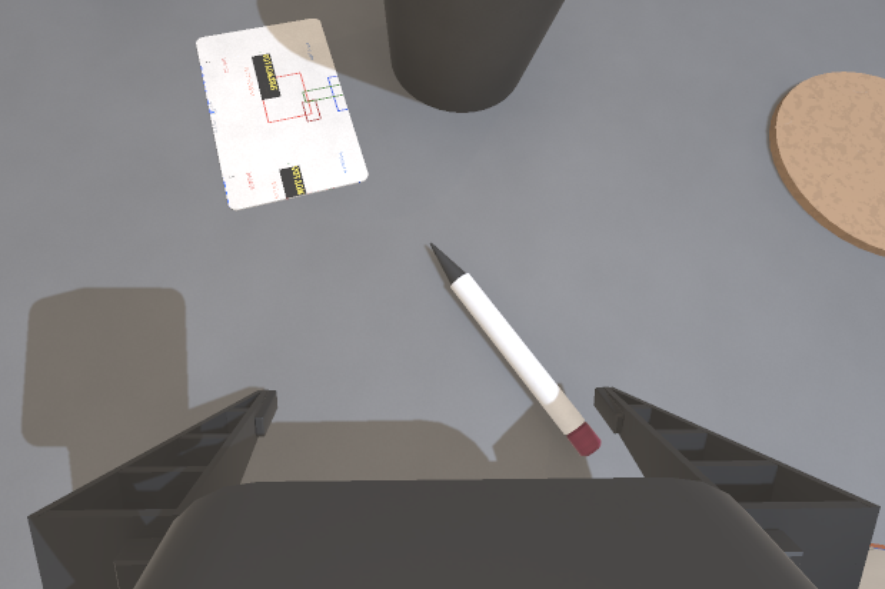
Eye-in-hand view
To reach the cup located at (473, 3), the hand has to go right.
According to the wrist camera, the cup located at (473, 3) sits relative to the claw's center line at 115 mm up.
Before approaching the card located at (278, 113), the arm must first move 60 mm left and 85 mm up.
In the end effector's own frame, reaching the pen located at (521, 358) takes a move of 29 mm right, 5 mm up and 17 mm forward.
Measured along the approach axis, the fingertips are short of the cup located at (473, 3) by 31 mm.
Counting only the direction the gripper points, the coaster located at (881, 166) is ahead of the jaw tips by 74 mm.
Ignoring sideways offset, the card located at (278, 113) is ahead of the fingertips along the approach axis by 78 mm.
